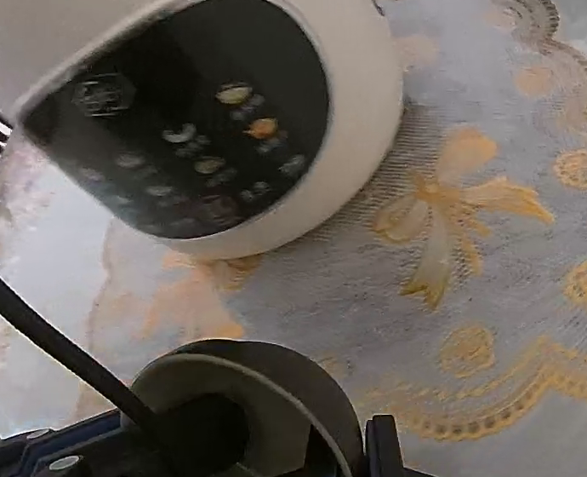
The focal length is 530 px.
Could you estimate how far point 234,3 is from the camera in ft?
0.483

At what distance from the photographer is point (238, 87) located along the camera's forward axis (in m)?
0.164

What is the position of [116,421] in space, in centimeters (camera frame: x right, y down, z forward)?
(-4.5, 4.4, 12.0)

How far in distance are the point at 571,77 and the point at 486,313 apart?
129mm

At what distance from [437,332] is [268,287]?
0.084 metres

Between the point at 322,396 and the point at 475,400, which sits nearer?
the point at 322,396

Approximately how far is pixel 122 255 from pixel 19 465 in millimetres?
205

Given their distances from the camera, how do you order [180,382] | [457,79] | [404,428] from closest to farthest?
[180,382] < [404,428] < [457,79]

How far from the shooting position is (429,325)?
0.190m

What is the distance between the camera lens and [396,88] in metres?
0.223

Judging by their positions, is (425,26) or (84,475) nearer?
(84,475)

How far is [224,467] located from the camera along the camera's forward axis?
120 mm

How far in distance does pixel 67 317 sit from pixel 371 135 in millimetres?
219

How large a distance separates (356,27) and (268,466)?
0.154 m

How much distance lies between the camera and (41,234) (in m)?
0.385

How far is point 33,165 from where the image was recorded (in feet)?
1.539

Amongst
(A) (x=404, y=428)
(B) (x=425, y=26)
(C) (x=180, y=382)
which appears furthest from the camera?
(B) (x=425, y=26)

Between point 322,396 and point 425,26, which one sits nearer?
point 322,396

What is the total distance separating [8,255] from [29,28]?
32.1 cm

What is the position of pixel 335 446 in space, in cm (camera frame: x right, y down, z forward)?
(0.8, 4.0, 9.5)

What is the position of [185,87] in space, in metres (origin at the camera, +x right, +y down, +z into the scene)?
(-0.034, -0.048, 0.157)

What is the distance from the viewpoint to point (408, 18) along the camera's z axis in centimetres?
29.9

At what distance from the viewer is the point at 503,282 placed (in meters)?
0.184
